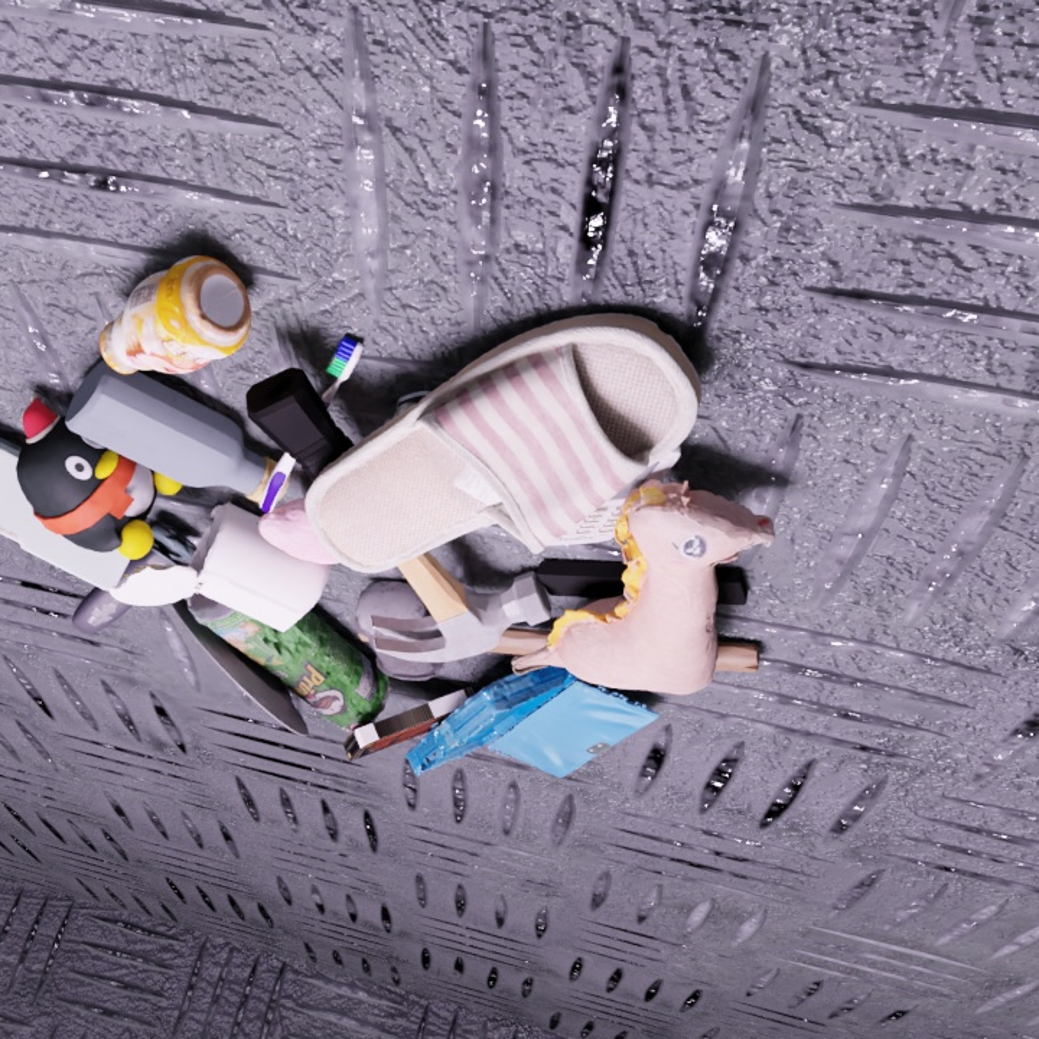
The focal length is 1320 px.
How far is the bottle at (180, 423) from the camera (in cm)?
95.6
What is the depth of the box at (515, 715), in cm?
123.7
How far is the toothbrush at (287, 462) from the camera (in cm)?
89.6
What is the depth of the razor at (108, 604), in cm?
115.0
